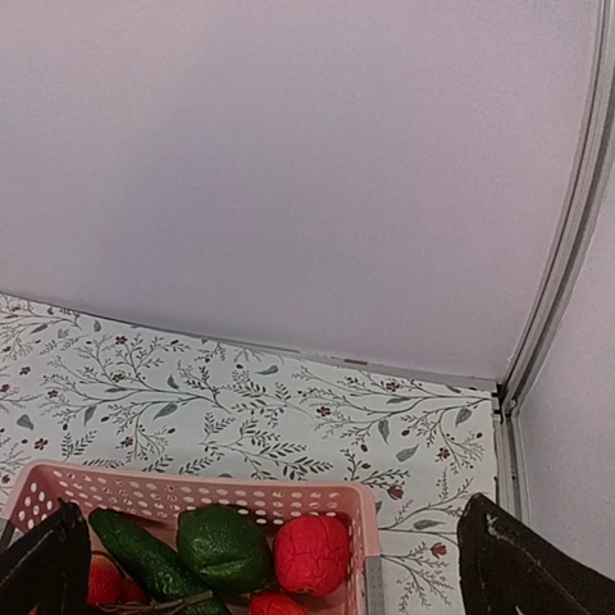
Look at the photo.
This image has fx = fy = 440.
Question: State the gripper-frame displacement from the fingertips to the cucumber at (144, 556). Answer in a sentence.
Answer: The hand-frame displacement from the fingertips to the cucumber at (144, 556) is 0.099 meters left, 0.222 meters down and 0.124 meters forward.

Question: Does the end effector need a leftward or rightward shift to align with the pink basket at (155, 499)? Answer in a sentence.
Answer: The pink basket at (155, 499) is positioned to the gripper's left.

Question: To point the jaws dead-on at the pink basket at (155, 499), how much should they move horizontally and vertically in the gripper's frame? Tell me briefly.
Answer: Shift 0.095 meters left and 0.204 meters down.

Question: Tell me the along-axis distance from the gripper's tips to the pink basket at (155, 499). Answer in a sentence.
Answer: The along-axis distance from the fingertips to the pink basket at (155, 499) works out to 0.173 meters.

